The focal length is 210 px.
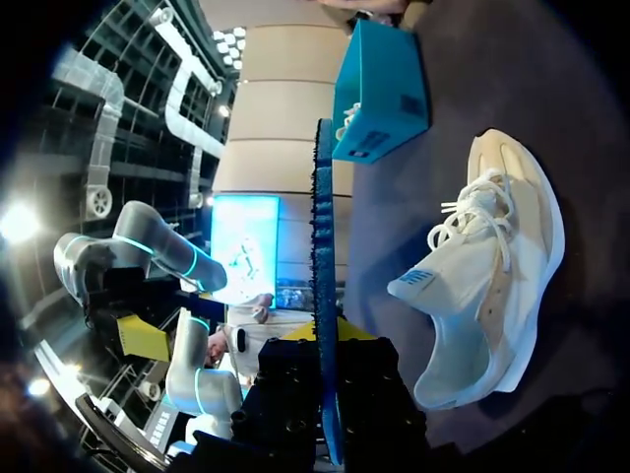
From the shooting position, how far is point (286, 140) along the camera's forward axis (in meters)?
2.02

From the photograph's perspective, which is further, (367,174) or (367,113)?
(367,174)

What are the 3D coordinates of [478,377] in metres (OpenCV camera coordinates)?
(0.127, 0.115, 0.112)

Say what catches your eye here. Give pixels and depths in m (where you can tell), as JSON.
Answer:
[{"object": "insole", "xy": [322, 228]}, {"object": "shoe", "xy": [492, 276], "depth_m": 0.105}]

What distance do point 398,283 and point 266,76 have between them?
2705 millimetres

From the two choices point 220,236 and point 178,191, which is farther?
point 178,191

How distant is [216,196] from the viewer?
1.70 m

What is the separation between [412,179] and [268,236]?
5.246 ft

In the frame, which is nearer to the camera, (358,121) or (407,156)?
(358,121)

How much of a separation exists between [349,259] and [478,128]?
29.92 inches

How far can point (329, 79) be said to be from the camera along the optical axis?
189.9cm

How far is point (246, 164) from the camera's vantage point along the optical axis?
74.63 inches

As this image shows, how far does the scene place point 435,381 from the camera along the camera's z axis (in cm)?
15.0

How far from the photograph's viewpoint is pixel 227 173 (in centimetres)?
184.6

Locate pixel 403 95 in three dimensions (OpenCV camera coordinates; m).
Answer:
(0.140, -0.278, 0.301)

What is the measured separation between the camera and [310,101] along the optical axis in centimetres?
195.8

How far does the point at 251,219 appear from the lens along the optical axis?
1774 millimetres

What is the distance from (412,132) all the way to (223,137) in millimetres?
6097
